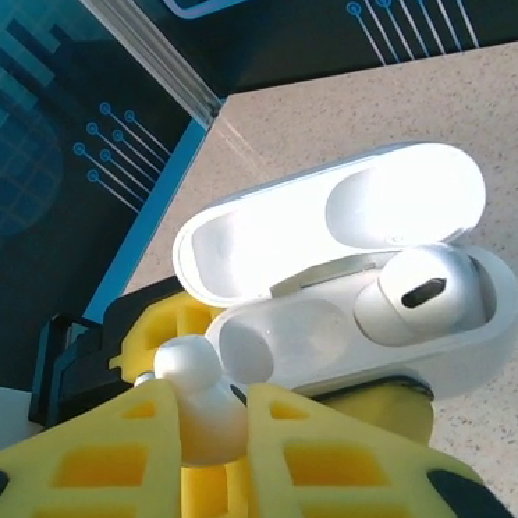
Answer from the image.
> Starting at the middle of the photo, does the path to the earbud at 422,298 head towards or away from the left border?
Away from.
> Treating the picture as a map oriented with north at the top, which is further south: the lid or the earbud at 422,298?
The earbud.
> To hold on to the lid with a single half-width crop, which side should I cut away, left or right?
Left.
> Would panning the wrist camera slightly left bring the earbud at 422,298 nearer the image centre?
No.
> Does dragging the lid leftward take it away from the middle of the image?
No.
